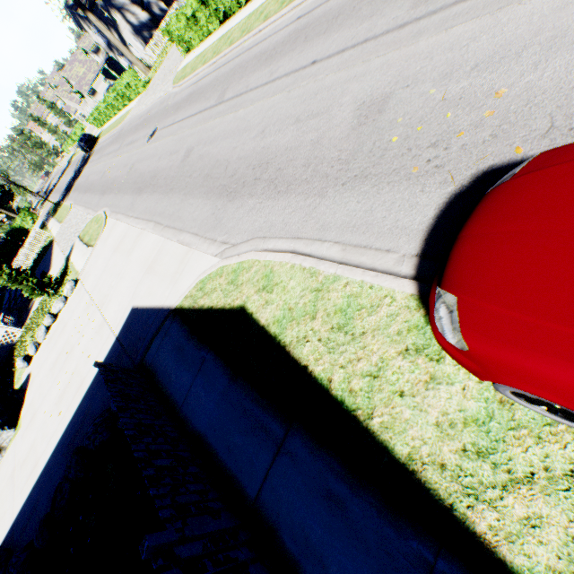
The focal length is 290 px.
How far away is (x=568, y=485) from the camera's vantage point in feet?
6.57

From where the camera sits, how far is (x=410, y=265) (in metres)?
3.52

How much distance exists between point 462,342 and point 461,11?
19.1ft

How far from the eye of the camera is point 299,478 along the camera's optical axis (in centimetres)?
321

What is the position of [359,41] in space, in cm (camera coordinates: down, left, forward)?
(-542, -159, 634)

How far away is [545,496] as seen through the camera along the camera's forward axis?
6.72ft

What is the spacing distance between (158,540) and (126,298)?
7452 millimetres

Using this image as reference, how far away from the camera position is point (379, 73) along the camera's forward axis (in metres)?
5.42

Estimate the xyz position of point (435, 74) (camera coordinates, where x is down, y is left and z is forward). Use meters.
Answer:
(-3.33, -2.33, 4.50)

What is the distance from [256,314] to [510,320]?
3506 millimetres

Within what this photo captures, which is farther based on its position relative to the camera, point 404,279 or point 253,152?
point 253,152

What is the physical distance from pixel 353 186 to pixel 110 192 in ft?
59.0

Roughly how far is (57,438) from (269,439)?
7.84 meters

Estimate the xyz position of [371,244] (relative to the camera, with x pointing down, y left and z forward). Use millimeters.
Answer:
(-593, -1181, 3998)

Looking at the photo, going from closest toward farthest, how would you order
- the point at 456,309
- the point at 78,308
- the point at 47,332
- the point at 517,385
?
1. the point at 517,385
2. the point at 456,309
3. the point at 78,308
4. the point at 47,332

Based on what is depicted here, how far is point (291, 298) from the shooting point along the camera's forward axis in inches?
172

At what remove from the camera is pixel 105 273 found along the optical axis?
37.1 ft

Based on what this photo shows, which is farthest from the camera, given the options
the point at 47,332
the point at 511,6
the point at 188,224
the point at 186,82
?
the point at 186,82

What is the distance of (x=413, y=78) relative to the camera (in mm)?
4789

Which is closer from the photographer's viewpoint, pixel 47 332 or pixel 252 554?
pixel 252 554

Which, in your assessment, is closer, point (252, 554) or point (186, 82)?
point (252, 554)

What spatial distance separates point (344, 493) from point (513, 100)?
193 inches

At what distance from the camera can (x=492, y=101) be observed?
12.1 ft
